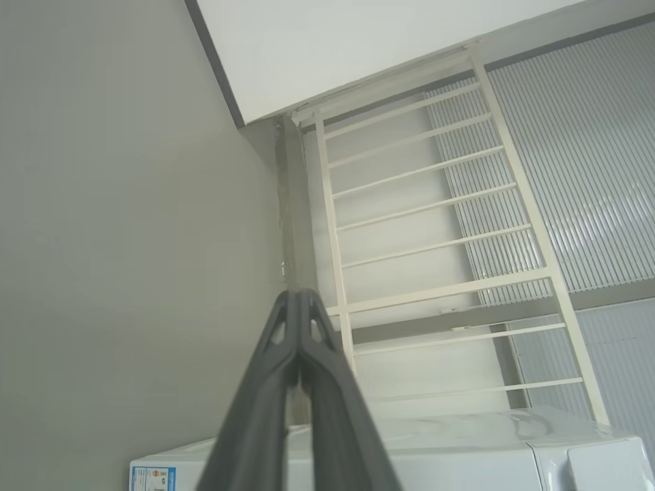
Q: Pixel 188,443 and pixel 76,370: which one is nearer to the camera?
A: Pixel 76,370
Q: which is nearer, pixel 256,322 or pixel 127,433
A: Pixel 127,433
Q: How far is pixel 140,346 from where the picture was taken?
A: 0.660 m
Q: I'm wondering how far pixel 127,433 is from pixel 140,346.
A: 0.156 m
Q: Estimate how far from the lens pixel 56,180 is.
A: 0.576 m
